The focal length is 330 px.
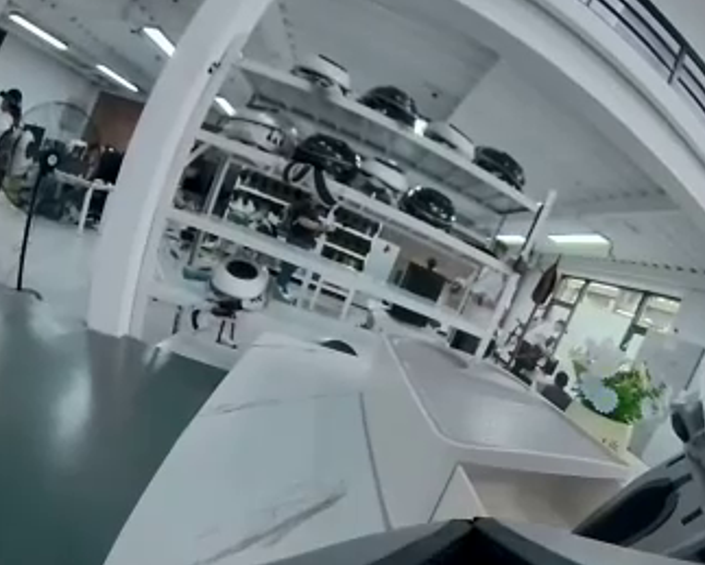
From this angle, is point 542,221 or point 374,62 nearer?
point 542,221

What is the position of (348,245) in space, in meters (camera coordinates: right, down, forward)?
(-0.092, -0.712, 6.635)

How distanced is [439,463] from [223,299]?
1821mm

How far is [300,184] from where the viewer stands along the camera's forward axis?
5.817 feet

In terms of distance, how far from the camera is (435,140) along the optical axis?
1.82 meters

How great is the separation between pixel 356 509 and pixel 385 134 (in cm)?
199.6

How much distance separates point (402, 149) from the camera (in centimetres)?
201.8

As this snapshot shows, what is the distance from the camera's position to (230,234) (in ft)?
6.05

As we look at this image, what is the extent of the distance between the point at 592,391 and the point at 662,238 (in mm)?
3915

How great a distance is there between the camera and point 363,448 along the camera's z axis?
29.5cm

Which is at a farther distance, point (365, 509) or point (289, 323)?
point (289, 323)

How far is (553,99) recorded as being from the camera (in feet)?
6.58

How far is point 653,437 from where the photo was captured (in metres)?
2.28

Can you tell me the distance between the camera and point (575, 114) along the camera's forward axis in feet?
6.63

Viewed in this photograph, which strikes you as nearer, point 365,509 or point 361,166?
point 365,509

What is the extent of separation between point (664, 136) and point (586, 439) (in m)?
2.47

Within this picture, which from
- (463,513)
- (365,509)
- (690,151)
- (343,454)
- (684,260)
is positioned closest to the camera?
(463,513)

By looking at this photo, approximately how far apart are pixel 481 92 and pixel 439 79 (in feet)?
1.57

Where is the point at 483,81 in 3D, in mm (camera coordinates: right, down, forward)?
(867, -1571, 2275)

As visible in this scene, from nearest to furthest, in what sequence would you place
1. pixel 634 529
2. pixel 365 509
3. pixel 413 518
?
1. pixel 634 529
2. pixel 413 518
3. pixel 365 509

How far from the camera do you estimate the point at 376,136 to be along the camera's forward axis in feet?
6.61

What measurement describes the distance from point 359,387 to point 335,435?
12.9 cm

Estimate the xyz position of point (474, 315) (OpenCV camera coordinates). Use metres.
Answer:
(0.821, 0.210, 2.152)
